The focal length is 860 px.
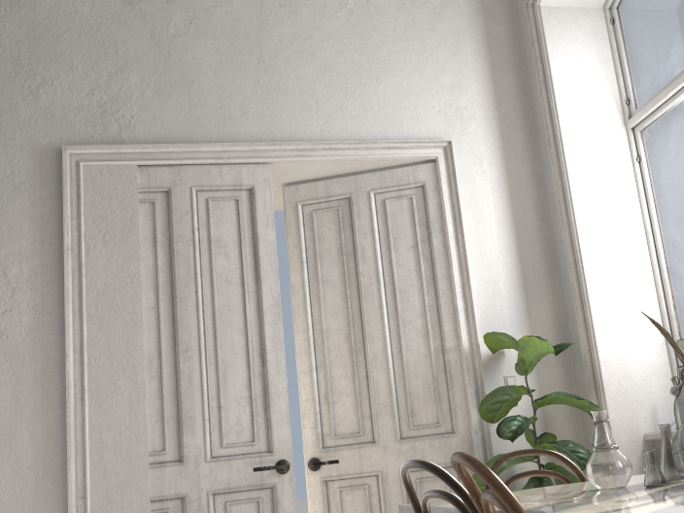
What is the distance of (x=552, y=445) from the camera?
4.61 m

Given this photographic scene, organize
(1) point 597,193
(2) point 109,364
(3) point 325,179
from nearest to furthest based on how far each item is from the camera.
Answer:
(2) point 109,364
(1) point 597,193
(3) point 325,179

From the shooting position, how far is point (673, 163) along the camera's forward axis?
5.01m

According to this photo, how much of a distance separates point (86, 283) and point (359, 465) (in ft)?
6.34

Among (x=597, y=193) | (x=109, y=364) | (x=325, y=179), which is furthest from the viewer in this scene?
(x=325, y=179)

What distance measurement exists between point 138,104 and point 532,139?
100 inches

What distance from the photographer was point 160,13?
5.49 meters

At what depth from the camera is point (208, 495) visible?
4808mm

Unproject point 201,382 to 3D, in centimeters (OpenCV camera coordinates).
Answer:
(-79, 71, 496)

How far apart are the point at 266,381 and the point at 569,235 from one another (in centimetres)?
205

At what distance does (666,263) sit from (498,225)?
1060mm

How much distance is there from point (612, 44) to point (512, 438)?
2704mm

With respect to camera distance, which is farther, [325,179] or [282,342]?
[325,179]

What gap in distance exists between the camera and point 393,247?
18.1 ft

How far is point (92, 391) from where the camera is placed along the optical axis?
4.84 m

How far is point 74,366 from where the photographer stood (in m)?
4.85

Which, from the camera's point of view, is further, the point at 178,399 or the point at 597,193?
the point at 597,193

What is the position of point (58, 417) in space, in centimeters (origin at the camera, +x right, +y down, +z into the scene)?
(-152, 87, 477)

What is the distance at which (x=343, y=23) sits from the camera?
18.7 ft

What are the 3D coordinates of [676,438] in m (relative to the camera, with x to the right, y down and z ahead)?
(0.80, 0.44, 2.02)

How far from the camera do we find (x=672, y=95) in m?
4.95

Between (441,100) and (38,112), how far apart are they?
8.18ft

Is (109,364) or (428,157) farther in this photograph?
(428,157)
